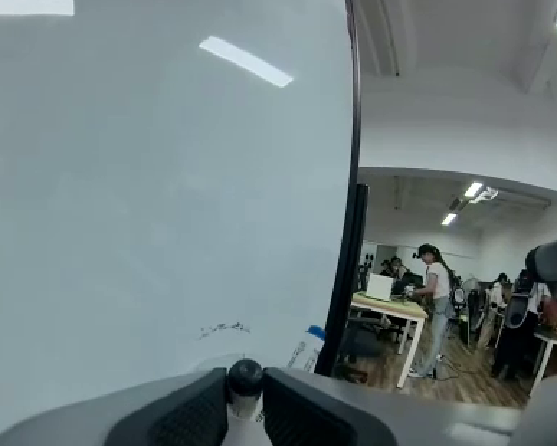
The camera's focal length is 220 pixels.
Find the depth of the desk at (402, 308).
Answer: 76 inches
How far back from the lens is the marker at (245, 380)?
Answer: 3 inches
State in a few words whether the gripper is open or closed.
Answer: Closed around an object
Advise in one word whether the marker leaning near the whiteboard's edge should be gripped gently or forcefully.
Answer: Gently
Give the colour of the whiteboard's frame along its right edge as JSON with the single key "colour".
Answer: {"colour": "black"}
